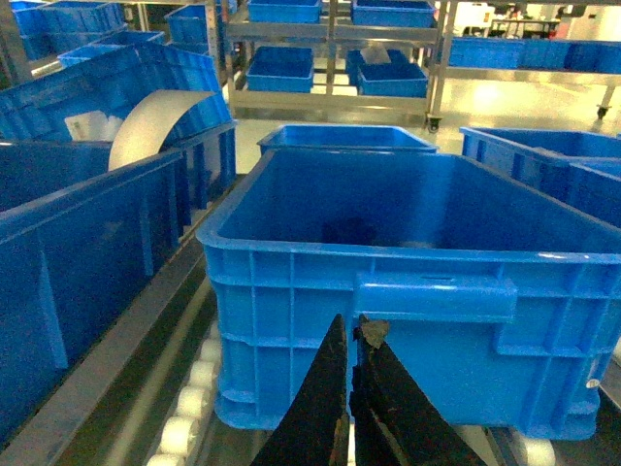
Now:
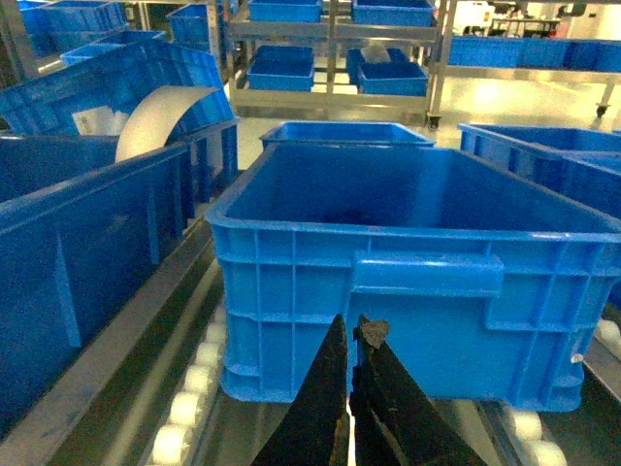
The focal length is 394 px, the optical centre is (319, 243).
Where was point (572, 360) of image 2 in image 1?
[588, 386]
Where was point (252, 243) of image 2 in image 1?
[247, 264]
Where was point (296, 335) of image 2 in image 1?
[294, 360]
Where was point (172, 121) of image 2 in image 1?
[167, 127]
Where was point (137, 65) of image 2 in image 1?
[131, 69]
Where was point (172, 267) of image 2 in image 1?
[166, 279]
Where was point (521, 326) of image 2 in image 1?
[534, 351]
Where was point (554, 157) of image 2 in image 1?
[560, 164]
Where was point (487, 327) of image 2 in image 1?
[498, 352]
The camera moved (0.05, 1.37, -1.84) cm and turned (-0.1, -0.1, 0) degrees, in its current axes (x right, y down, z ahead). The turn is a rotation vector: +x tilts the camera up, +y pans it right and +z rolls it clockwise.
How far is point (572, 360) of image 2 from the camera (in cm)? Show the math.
Match in image 1: (588, 386)
Lens distortion: small
Corrected for the turn = (588, 386) rotated by (0.1, 0.1, 0) degrees = (589, 385)
Disparity in y = 385 - 360 = 25 px
Pixels from centre = 385 - 243 = 142 px
Depth = (focal length · move down - pixels from centre · move ahead) / disparity = (394 · 1.37 - 142 · (-1.84)) / 25 = (539.78 - (-261.28)) / 25 = 801.06 / 25 = 32.0 cm
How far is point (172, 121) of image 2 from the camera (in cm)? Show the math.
Match in image 1: (167, 127)
Lens distortion: small
Corrected for the turn = (167, 127) rotated by (0.1, 0.1, 0) degrees = (168, 126)
Disparity in y = 126 - 121 = 5 px, too small to triangulate
Depth by eye ≈ 57.5 cm
